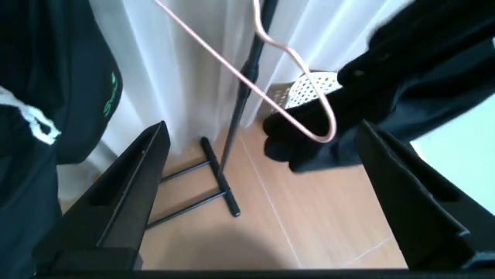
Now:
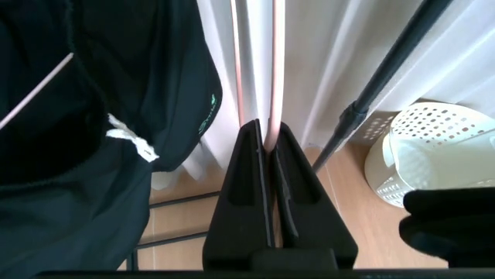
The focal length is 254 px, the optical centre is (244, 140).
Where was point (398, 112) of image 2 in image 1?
[293, 83]
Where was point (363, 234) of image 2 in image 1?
[282, 195]
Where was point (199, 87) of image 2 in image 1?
[97, 64]
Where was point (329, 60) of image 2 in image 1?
[224, 33]
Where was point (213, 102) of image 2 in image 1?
[113, 81]
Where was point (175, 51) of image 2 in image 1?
[60, 18]
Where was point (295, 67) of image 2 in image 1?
[195, 43]
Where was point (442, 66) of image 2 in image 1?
[316, 38]
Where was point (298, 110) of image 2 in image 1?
[206, 87]
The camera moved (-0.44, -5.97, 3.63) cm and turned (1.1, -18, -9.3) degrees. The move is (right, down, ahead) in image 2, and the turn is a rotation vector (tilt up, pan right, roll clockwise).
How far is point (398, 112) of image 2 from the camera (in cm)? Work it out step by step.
In image 1: (293, 83)
Lens distortion: small
Corrected for the turn = (293, 83) rotated by (-1.1, 18, 9.3) degrees = (393, 98)
Disparity in y = 98 − 112 = -14 px
Pixels from centre = 98 − 140 = -42 px
Depth = (focal length × move down − pixels from centre × move ahead) ÷ disparity = (254 × (-5.97) − (-42) × 3.63) ÷ (-14) = (-1516.38 − (-152.46)) ÷ (-14) = -1363.92 ÷ (-14) = 97.4 cm
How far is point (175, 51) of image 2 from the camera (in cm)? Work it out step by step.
In image 1: (60, 18)
Lens distortion: small
Corrected for the turn = (60, 18) rotated by (-1.1, 18, 9.3) degrees = (180, 22)
Disparity in y = 22 − 51 = -29 px
Pixels from centre = 22 − 140 = -118 px
Depth = (focal length × move down − pixels from centre × move ahead) ÷ disparity = (254 × (-5.97) − (-118) × 3.63) ÷ (-29) = (-1516.38 − (-428.34)) ÷ (-29) = -1088.04 ÷ (-29) = 37.5 cm
